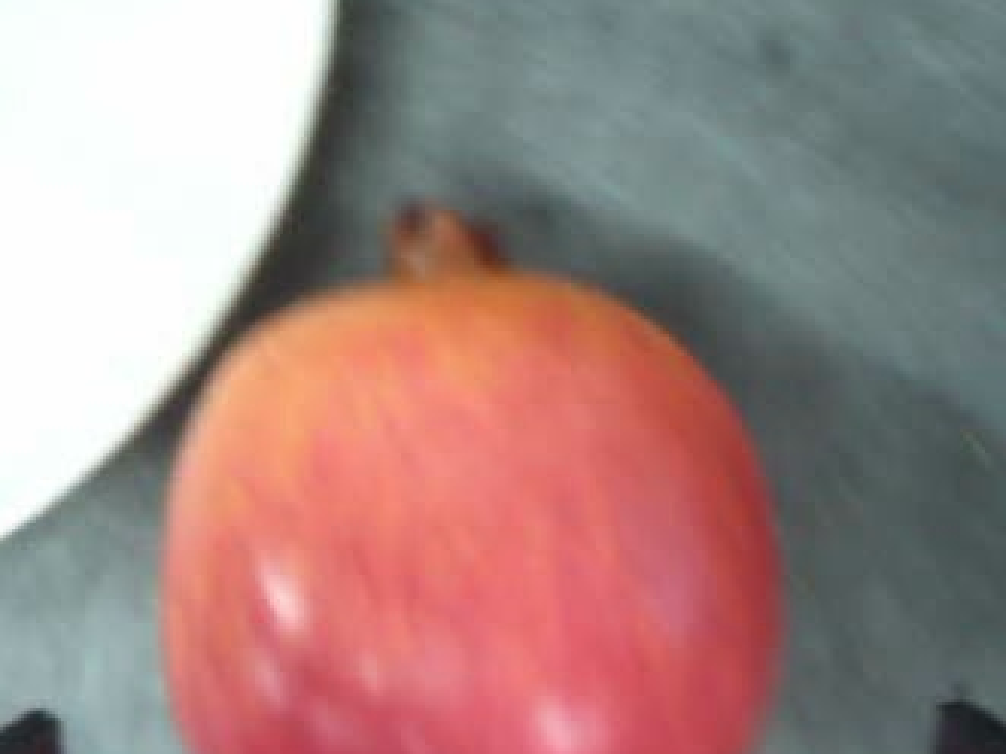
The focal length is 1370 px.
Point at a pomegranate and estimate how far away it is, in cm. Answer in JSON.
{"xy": [469, 548], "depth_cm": 14.0}
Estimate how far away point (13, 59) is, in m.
0.234
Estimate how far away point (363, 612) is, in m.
0.142
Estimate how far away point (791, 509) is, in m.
0.207
